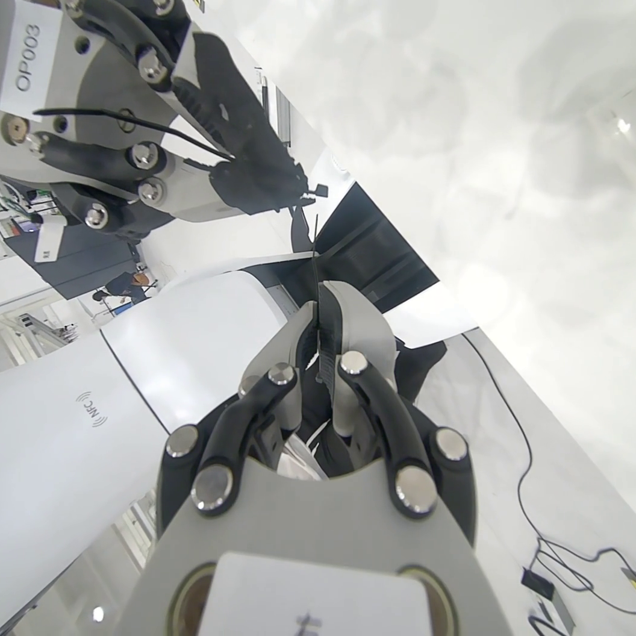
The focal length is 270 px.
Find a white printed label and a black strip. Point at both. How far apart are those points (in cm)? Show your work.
White printed label: at (256, 595), depth ≈ 4.4 cm
Black strip: at (100, 330), depth ≈ 32.7 cm
Offset across the image ≈ 25.6 cm
Depth offset = 32.7 − 4.4 = 28.3 cm
Total distance = √(offset across the image² + depth offset²) = √(25.6² + 28.3²) = 38.2 cm
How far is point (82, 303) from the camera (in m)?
5.152
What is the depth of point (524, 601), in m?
1.491
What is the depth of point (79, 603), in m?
3.696
